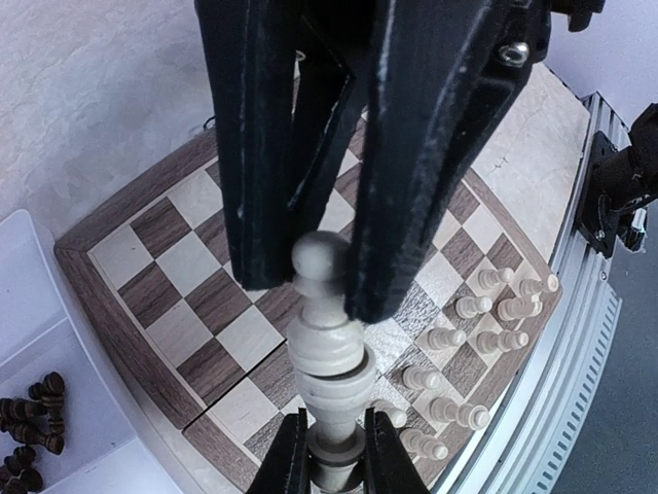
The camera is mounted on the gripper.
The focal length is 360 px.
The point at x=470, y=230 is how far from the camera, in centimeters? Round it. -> 27 centimeters.
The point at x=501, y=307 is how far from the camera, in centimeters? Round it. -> 25 centimeters.
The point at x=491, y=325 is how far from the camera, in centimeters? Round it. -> 25 centimeters.
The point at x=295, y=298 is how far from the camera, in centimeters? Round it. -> 22 centimeters.
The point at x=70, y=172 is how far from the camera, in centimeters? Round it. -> 23 centimeters.
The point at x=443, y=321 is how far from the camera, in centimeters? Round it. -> 24 centimeters.
